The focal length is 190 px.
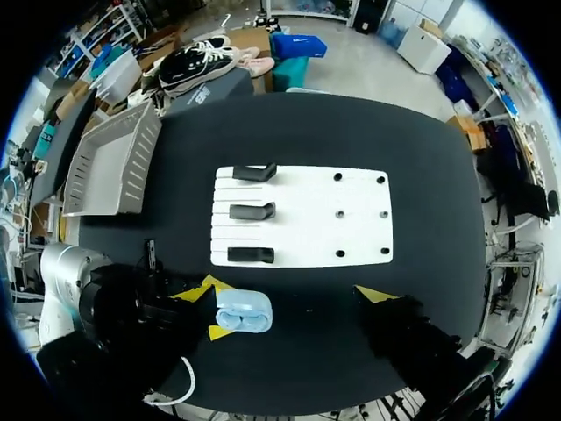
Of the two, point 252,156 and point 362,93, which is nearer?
point 252,156

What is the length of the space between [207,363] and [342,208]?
38.1 centimetres

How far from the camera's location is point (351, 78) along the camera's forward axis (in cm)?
120.7

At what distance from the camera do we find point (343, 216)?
0.280 metres

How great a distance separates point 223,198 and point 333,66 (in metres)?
1.771

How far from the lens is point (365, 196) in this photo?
0.933 ft

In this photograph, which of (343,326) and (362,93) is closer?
(343,326)

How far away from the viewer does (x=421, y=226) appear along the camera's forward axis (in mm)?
286

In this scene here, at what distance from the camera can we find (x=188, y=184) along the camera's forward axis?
0.298 m

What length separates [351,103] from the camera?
321 millimetres

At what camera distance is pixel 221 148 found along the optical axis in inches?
12.08

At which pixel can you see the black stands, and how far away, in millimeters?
[253,210], 259 millimeters

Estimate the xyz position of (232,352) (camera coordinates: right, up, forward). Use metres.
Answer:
(-0.092, -0.235, 0.259)

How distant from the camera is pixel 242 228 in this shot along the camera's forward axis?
0.279 metres

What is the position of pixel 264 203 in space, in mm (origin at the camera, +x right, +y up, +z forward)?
(-31, 27, 283)

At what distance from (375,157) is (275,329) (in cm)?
35.2

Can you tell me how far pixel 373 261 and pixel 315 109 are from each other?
1.000 ft

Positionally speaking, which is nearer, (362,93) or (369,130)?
(369,130)
